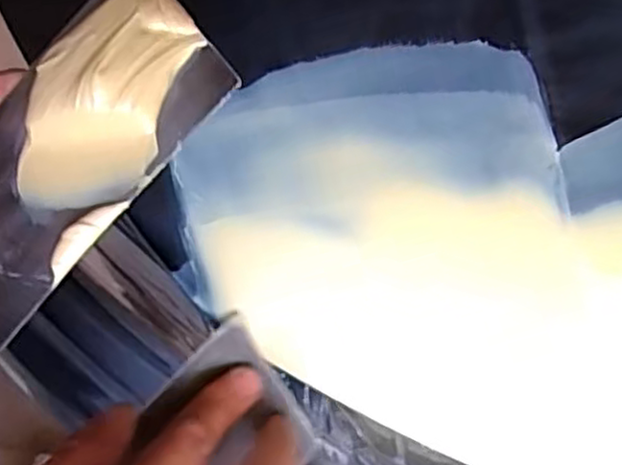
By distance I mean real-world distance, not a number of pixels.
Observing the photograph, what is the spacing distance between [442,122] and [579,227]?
0.243 feet

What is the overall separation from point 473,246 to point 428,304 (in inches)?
1.28

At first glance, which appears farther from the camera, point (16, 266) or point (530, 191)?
point (530, 191)

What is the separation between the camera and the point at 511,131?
1.061 ft

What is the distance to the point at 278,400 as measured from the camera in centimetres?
33.3

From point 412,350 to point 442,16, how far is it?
152 millimetres

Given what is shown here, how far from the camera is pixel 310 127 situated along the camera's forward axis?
32.3 cm

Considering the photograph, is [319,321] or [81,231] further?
[319,321]

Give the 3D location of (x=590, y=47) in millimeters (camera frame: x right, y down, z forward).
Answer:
(125, -83, 326)

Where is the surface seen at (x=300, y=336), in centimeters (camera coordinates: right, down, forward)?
(-0.5, 4.7, 33.1)

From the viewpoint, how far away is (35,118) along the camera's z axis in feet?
0.831

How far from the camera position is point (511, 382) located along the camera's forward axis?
327 mm

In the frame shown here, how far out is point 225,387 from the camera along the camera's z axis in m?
0.315

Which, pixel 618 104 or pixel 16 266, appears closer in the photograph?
pixel 16 266

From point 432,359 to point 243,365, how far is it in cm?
8.4

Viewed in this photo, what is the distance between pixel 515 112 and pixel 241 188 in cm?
12.7

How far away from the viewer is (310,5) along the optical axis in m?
0.336

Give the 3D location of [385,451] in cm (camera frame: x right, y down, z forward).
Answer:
(4.4, 12.9, 43.8)

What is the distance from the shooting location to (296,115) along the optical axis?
0.323 meters

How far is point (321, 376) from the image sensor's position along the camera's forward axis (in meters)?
0.332

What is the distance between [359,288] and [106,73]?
0.487 ft
